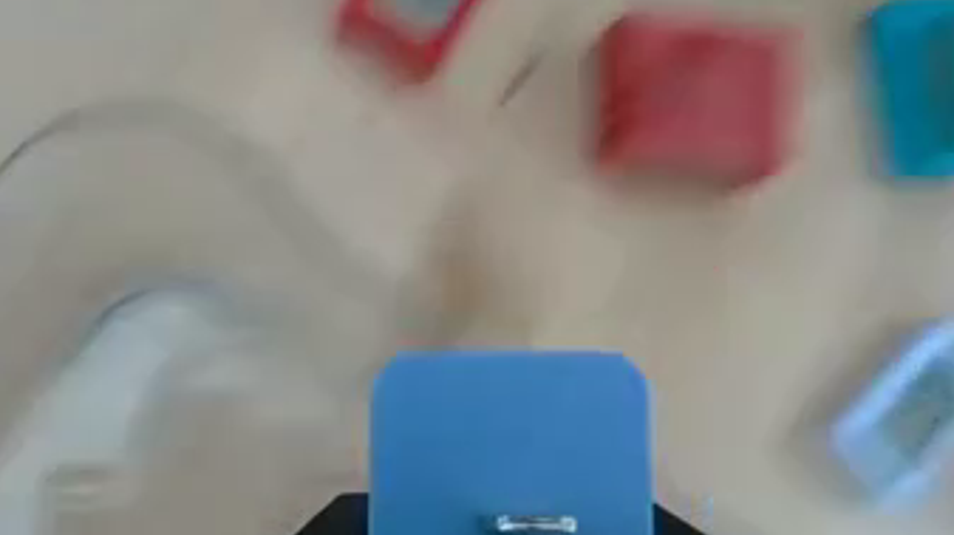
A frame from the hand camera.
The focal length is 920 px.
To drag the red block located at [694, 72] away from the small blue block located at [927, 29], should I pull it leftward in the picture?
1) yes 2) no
1
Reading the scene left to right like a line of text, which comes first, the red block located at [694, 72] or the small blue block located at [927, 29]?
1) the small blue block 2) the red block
2
